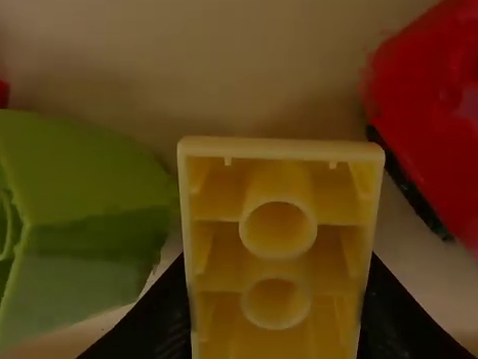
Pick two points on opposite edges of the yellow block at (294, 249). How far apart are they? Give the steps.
Actual size ~ 3.2 cm
Endpoints: (184, 249), (371, 249)
Apparent size = 371 - 184 = 187 px
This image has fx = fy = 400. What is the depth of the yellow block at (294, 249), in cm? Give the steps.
Distance from the camera = focal length * actual size / apparent size = 400 * 3.2 / 187 = 6.8 cm
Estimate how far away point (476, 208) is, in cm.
6.3
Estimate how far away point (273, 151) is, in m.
0.065
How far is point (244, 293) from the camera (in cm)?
7.1
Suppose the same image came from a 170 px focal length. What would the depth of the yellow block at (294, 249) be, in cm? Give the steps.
Distance from the camera = focal length * actual size / apparent size = 170 * 3.2 / 187 = 2.9 cm
